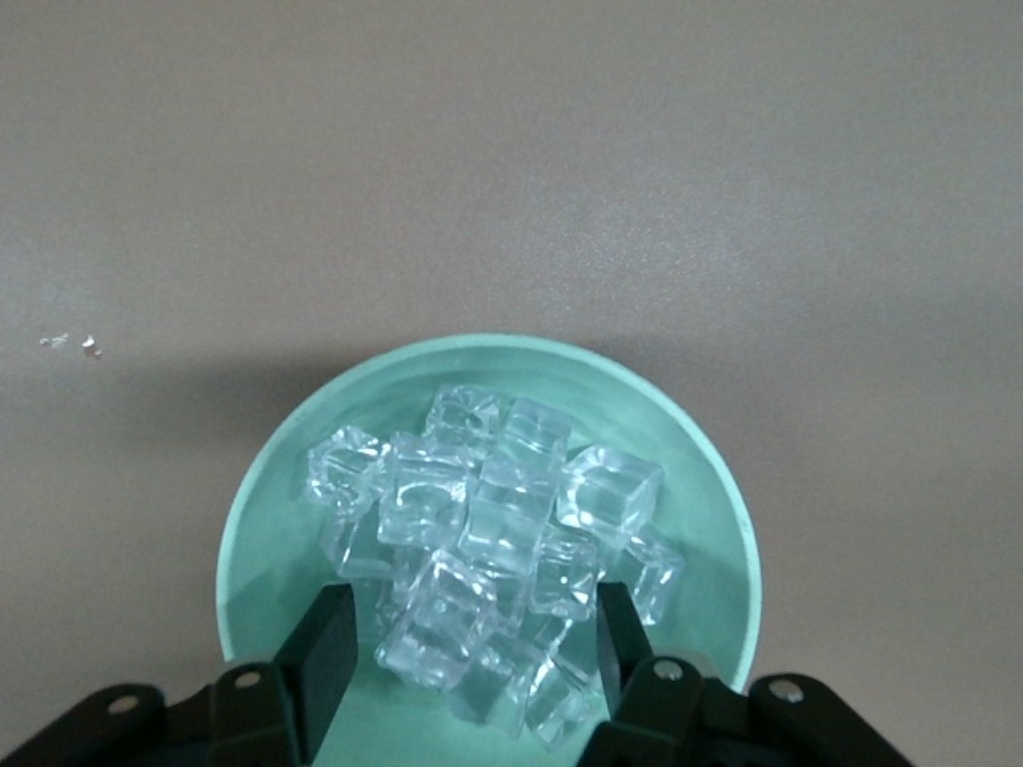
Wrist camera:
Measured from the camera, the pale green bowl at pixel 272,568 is 16.7cm away.
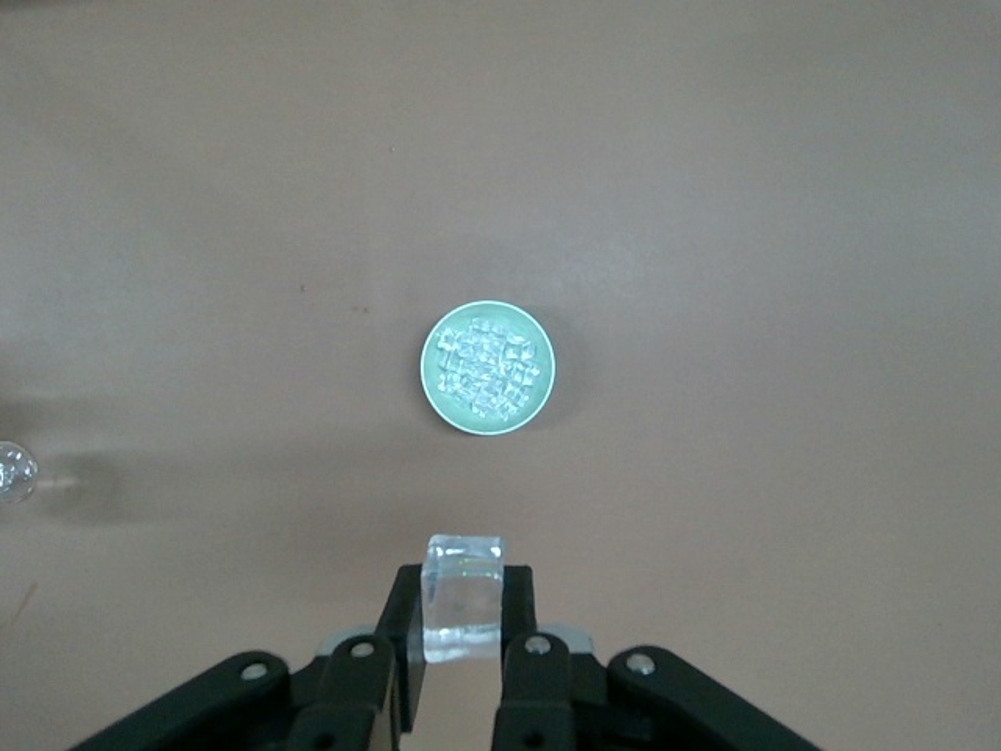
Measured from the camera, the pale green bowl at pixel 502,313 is 62.3cm away.
